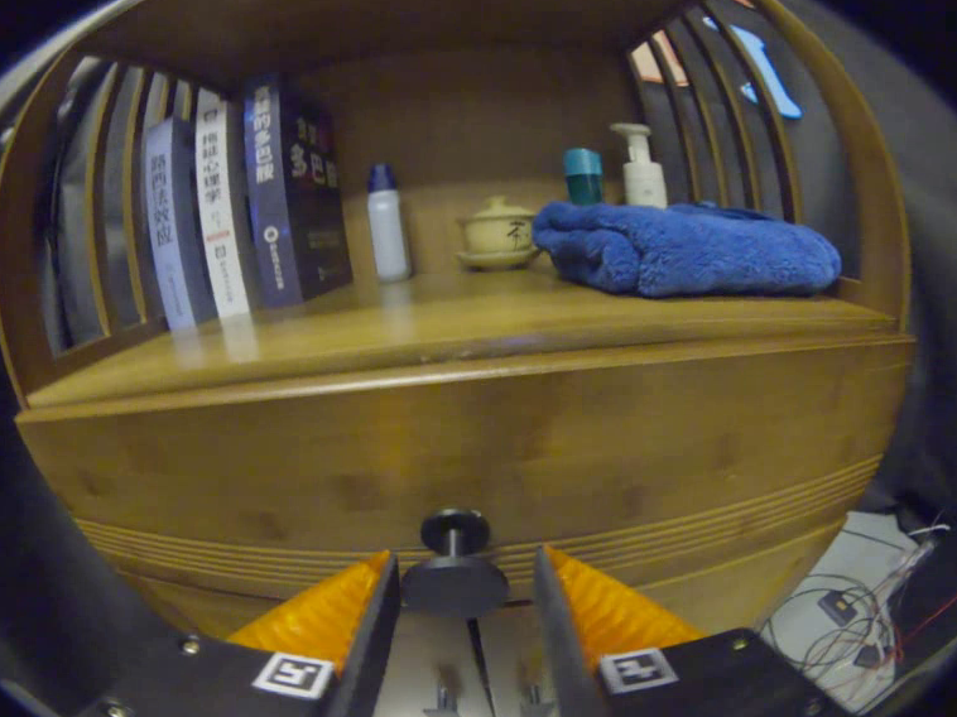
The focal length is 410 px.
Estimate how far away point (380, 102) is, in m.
0.361
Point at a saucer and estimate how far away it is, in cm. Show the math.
Pixel: (480, 260)
Endpoints: (461, 261), (532, 257)
Span in pixels = √((532 - 461)² + (261 - 257)²) = 71 px
True span ≈ 6.5 cm
Depth = focal length × true span / span in pixels = 410 × 6.5 / 71 = 37.5 cm
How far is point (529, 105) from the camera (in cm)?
36.9
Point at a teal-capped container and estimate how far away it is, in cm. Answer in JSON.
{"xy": [581, 162], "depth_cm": 32.7}
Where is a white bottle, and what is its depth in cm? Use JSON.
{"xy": [643, 172], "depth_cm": 33.3}
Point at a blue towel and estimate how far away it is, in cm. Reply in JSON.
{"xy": [643, 250], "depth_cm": 17.3}
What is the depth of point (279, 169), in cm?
26.5
